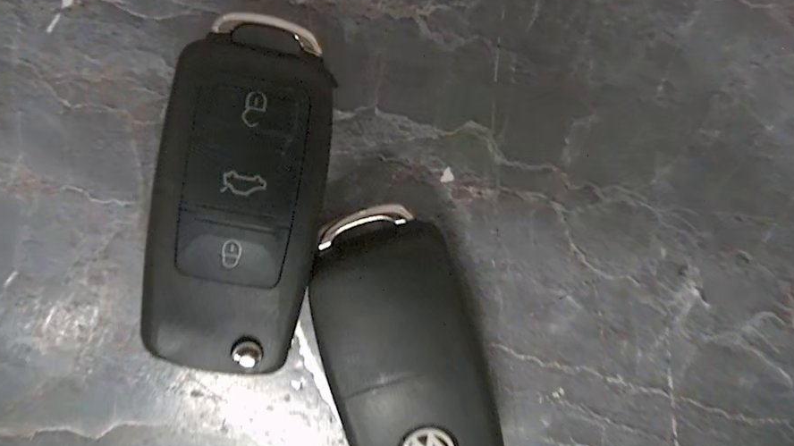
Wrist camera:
- Suppose a camera move to centre the long black Audi fob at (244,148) is too small. Which side of centre will the long black Audi fob still be on, right or left?
= left
- Suppose another picture is butted against this photo's left edge. Is the long black Audi fob nearer that shared border than the opposite edge?
= yes
